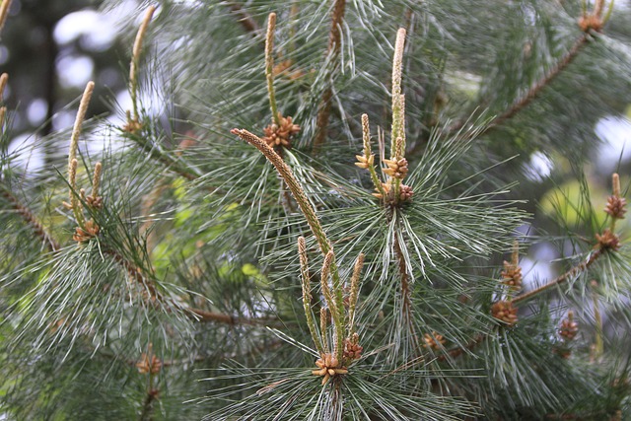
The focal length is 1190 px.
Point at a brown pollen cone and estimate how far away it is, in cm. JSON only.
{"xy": [328, 368], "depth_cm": 134.9}
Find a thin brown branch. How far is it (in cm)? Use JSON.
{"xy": [529, 296], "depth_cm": 170.3}
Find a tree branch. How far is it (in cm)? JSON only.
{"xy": [173, 304], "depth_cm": 165.0}
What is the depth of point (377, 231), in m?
1.437
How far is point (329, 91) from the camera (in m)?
1.698
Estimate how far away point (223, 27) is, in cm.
188.5
